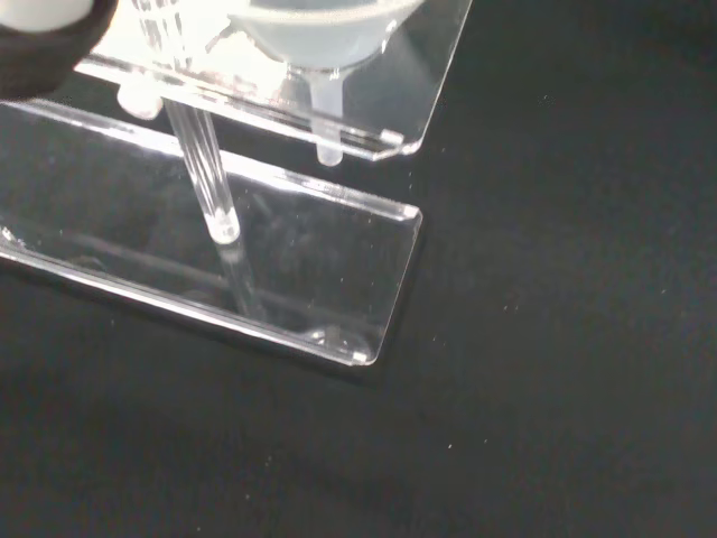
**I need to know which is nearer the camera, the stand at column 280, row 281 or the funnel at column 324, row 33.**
funnel

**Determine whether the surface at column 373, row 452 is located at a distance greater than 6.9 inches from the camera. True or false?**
True.

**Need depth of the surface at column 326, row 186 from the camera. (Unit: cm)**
39.1

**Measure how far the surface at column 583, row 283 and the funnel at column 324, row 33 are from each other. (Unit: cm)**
24.5

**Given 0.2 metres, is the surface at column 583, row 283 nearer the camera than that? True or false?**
False.

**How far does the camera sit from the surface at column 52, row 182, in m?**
0.388

